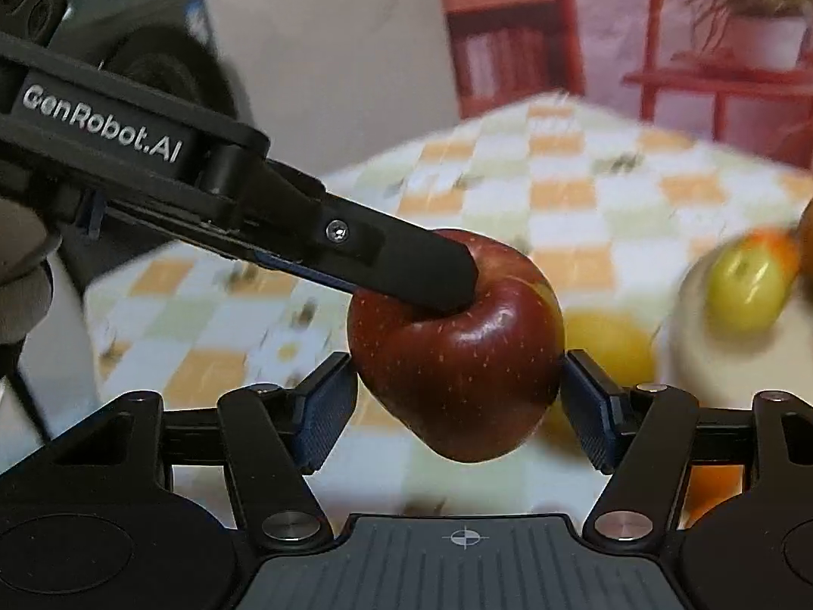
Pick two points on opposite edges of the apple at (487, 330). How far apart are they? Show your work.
Physical size ~ 5.0 cm
Edge pixels: (385, 409), (548, 284)
Size in the image = sqrt((548 - 385)**2 + (409 - 284)**2) = 205 px
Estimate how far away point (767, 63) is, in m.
0.809
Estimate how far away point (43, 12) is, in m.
0.150
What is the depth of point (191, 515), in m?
0.055
